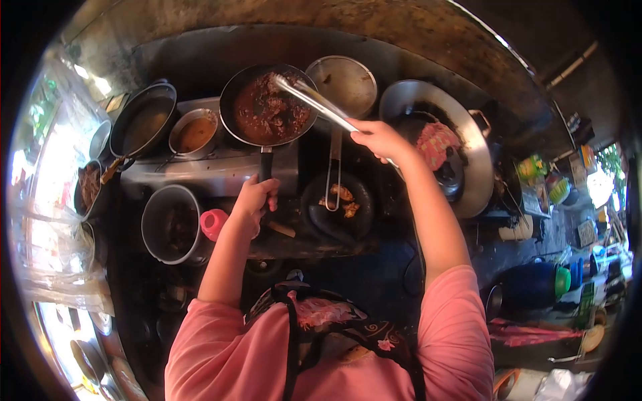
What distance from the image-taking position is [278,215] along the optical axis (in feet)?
2.156

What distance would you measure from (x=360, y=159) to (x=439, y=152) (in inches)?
12.00

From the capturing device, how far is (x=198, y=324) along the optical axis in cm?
22.2

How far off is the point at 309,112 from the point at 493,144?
3.592 ft

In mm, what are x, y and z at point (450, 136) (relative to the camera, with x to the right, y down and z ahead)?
(442, -243, 611)

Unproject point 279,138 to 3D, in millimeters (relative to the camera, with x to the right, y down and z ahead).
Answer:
(-117, -163, 477)

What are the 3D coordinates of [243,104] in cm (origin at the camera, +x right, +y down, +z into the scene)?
(-21.3, -25.8, 45.2)

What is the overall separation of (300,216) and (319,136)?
0.264 m

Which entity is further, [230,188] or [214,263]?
[230,188]

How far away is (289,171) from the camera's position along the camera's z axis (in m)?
0.609

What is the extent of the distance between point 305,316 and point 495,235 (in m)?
2.265

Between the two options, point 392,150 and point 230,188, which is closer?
point 392,150

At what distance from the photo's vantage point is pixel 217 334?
210 mm

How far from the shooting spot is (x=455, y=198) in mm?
711

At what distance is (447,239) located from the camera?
288mm

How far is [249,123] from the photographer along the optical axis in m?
0.461

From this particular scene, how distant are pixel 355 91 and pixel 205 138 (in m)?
0.504

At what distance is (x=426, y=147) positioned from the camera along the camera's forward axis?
617mm

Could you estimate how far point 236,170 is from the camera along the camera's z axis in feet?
1.883

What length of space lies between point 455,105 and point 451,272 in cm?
80.6

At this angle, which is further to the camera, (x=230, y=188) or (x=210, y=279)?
(x=230, y=188)
